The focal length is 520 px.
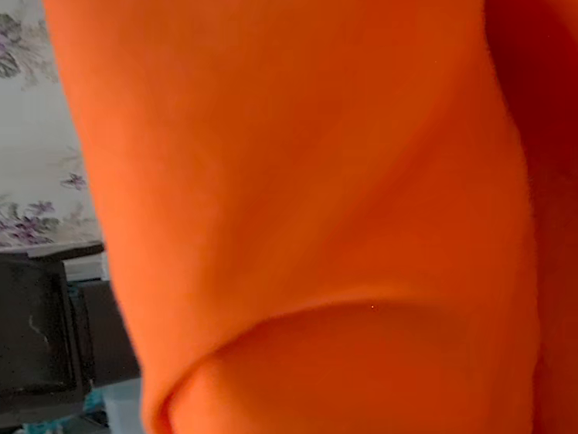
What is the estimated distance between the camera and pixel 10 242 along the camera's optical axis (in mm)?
675

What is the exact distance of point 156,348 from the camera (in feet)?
0.252

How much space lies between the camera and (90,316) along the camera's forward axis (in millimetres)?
333

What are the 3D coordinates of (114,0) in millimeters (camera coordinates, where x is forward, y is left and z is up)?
(77, 23, 27)

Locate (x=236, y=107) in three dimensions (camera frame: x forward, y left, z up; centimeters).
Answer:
(7.0, 0.6, 1.3)

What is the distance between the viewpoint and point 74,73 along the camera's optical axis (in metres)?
0.080

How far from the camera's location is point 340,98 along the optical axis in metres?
0.069

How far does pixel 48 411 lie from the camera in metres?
0.309

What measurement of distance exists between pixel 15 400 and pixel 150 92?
0.287 m

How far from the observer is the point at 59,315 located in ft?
1.064

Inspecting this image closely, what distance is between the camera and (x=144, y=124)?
7.4 centimetres

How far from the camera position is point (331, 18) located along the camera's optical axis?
0.228ft

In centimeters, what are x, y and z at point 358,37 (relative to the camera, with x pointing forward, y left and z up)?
(6.9, -1.0, 2.2)
